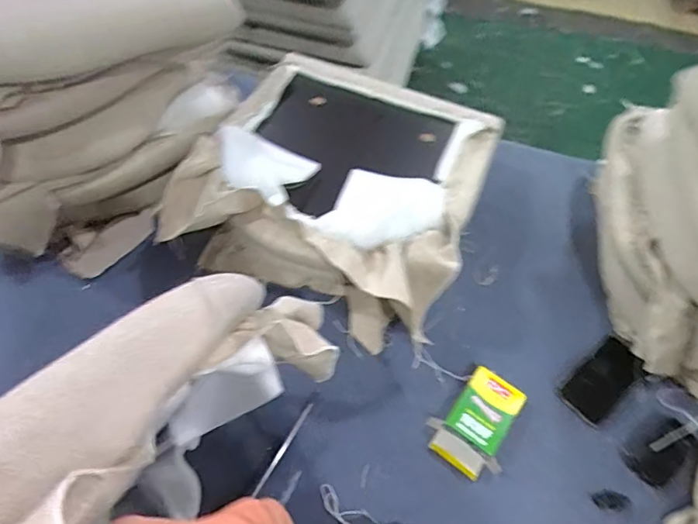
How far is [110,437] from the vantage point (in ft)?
0.771

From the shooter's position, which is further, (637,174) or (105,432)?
(637,174)

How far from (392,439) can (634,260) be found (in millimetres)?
474

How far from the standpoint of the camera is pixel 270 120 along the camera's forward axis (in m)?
0.861

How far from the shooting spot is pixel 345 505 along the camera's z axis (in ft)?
2.099

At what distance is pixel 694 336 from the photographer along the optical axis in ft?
2.274

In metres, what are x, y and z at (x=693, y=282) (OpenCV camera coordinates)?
(0.481, 0.029, 0.674)

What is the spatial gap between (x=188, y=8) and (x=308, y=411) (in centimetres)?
62.9

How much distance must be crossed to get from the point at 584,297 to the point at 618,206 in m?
0.168

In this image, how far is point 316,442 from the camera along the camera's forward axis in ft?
2.216

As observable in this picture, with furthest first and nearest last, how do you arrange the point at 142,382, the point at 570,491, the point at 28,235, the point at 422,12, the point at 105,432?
the point at 422,12 → the point at 28,235 → the point at 570,491 → the point at 142,382 → the point at 105,432

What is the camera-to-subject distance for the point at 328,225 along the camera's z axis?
691 mm

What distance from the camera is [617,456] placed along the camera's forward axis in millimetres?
695

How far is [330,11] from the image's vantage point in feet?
4.496

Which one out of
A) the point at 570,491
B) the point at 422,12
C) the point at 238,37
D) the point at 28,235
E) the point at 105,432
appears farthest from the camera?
the point at 422,12

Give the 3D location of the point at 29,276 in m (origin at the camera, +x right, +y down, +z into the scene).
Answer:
(-0.540, 0.024, 0.816)

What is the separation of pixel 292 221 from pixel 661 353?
1.853ft

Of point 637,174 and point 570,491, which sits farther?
point 637,174

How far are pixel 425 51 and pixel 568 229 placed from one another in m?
1.573

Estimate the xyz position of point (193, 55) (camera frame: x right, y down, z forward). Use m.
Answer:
(-0.253, -0.336, 0.786)

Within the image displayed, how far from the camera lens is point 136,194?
841 millimetres

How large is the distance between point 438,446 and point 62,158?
27.65 inches

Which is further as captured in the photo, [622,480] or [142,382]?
[622,480]
